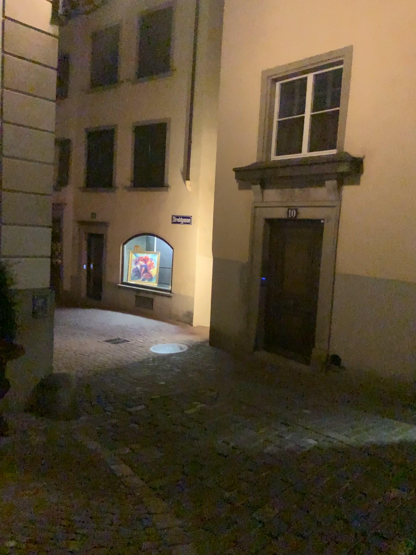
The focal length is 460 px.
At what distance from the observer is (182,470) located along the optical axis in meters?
3.63

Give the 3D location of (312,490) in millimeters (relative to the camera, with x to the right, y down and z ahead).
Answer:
(766, 1596, 3371)

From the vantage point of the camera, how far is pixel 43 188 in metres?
4.62

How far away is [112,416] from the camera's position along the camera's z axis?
15.6 ft

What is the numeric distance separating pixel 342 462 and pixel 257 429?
0.94m

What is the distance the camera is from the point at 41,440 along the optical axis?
3961mm

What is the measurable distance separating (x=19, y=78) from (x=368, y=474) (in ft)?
15.4

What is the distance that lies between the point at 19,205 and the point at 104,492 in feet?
9.03

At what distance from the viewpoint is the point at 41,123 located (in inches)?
180

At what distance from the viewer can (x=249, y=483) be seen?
11.3ft

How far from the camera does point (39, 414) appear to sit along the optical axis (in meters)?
4.62

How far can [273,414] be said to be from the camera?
16.4 feet

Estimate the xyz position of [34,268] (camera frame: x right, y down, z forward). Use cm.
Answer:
(-174, -3, 466)

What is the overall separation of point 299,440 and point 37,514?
94.9 inches

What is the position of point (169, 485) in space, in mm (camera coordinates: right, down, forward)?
(-280, 1570, 3383)

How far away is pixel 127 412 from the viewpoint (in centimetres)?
488
